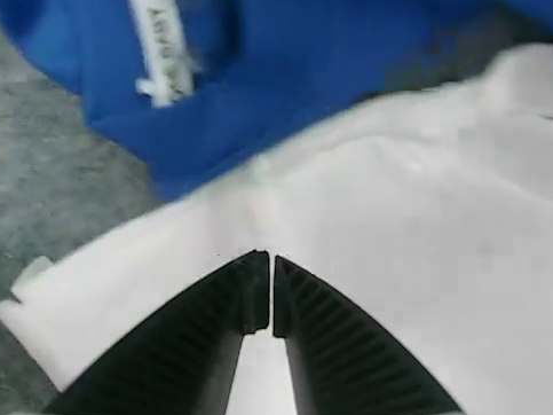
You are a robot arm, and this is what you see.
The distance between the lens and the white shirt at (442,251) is 6.3 inches.
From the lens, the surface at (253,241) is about 6.0 inches away.
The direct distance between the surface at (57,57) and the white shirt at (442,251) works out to 4.7 inches.
